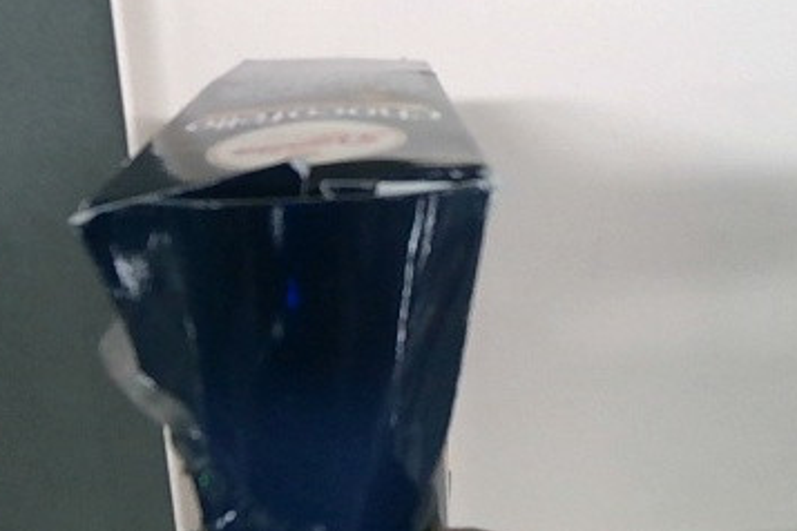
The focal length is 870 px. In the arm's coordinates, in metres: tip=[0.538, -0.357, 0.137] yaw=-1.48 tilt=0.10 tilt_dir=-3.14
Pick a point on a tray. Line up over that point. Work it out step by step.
Tray: pixel (769, 50)
Going straight down, the gripper lands at: (361, 283)
Error right in the image ≈ 0.116 m
Error up in the image ≈ 0.069 m
Image right, in the arm's axes = (cos(yaw), sin(yaw)) = (cos(-1.48), sin(-1.48)) = (0.091, -0.996)
Image up, in the arm's axes = (-sin(yaw), cos(yaw)) = (0.996, 0.091)
Move = error right · image right + error up · image up = 0.116 · (0.091, -0.996) + 0.069 · (0.996, 0.091) = (0.079, -0.109) m
Target = tip + move = (0.538, -0.357) + (0.079, -0.109) = (0.617, -0.466) m
Distance to move = √(0.079² + (-0.109)²) = 0.135 m
Lined up to begin with (within 0.02 m)? 0.135 ≥ 0.02, so no
